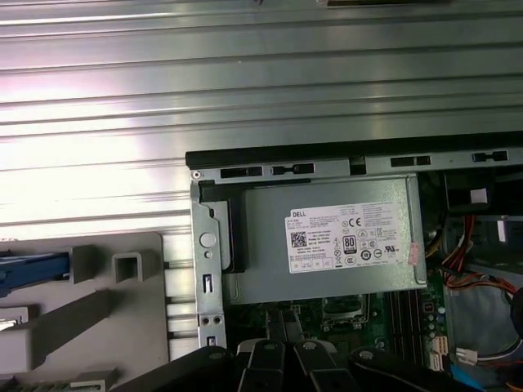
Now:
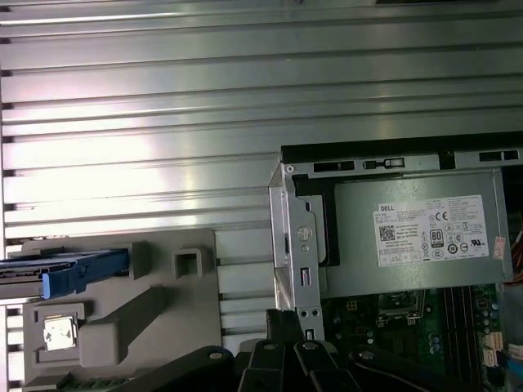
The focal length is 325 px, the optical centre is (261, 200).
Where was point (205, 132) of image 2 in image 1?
[153, 135]
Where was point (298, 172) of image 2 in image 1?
[205, 178]
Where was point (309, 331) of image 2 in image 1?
[211, 338]
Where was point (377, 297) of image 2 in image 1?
[320, 301]
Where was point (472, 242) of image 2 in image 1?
[386, 248]
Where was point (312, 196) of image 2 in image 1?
[217, 202]
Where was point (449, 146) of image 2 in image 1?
[361, 151]
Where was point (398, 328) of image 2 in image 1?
[343, 333]
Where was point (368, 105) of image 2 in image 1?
[319, 108]
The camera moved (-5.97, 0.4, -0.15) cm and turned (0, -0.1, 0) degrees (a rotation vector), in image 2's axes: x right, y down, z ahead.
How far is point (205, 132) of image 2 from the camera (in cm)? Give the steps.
Same point in image 1: (153, 135)
Lens distortion: small
Corrected for the turn = (153, 135) rotated by (0, 0.1, 0) degrees = (154, 135)
Parallax in x = 154 - 205 = -51 px
Pixels from centre = 154 - 261 = -107 px
Depth = (focal length * move right - pixels from centre * move ahead) / parallax = (325 * (-5.97) - (-107) * (-0.15)) / (-51) = (-1940.25 - 16.05) / (-51) = -1956.3 / (-51) = 38.4 cm
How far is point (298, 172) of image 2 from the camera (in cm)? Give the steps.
Same point in image 1: (205, 178)
Lens distortion: small
Corrected for the turn = (205, 178) rotated by (0, 0.1, 0) degrees = (206, 178)
Parallax in x = 206 - 298 = -92 px
Pixels from centre = 206 - 261 = -55 px
Depth = (focal length * move right - pixels from centre * move ahead) / parallax = (325 * (-5.97) - (-55) * (-0.15)) / (-92) = (-1940.25 - 8.25) / (-92) = -1948.5 / (-92) = 21.2 cm
